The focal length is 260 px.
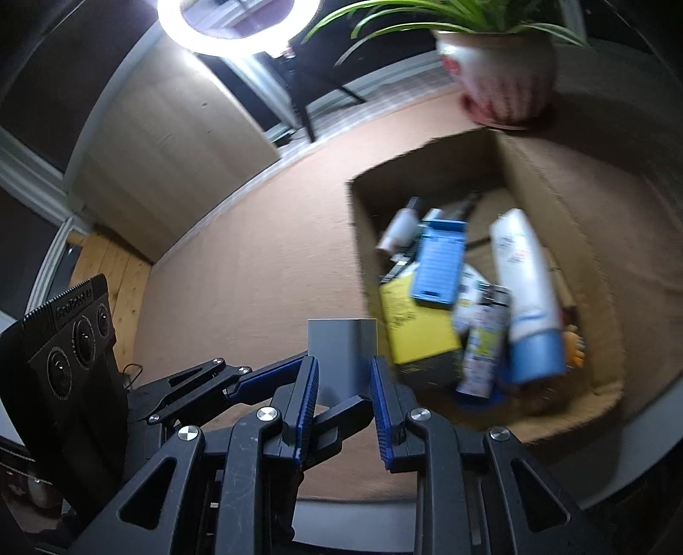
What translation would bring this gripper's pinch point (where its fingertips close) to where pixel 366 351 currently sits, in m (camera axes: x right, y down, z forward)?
(0.011, -0.008, 0.005)

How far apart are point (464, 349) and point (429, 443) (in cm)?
12.1

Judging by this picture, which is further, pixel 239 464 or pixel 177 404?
pixel 177 404

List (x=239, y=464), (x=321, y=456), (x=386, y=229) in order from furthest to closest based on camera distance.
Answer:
1. (x=386, y=229)
2. (x=321, y=456)
3. (x=239, y=464)

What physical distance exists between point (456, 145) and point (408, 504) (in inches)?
13.27

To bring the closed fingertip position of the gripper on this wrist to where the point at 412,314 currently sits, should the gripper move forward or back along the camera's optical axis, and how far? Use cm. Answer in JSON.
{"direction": "forward", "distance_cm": 7.1}

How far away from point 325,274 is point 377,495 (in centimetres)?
24.1

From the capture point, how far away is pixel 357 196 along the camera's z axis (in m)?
0.26

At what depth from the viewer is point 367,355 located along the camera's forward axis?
134mm

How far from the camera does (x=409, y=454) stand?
67 mm

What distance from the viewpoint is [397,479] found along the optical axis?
0.603 feet

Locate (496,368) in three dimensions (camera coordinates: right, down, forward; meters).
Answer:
(0.106, 0.050, 0.154)

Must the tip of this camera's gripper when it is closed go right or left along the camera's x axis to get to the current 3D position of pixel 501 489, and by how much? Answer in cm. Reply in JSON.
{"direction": "right", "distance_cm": 4.3}

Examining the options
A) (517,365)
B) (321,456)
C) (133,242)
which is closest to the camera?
(321,456)

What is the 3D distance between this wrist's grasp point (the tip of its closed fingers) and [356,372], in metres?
0.006

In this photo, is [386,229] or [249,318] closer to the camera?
[386,229]

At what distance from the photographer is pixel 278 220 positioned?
1.297 ft

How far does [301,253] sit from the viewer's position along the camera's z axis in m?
0.34

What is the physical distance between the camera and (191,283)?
483mm

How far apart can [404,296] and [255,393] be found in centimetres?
13.5

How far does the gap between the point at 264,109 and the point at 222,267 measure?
39.6cm

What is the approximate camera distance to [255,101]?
1.520ft

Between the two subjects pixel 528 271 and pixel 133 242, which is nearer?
pixel 528 271

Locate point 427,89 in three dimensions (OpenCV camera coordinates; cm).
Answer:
(15.9, -38.8, 36.4)

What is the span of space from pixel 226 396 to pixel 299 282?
20.3 cm

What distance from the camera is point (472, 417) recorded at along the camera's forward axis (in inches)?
6.77

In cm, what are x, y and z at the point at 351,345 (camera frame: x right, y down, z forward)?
(0.5, 2.5, 13.0)
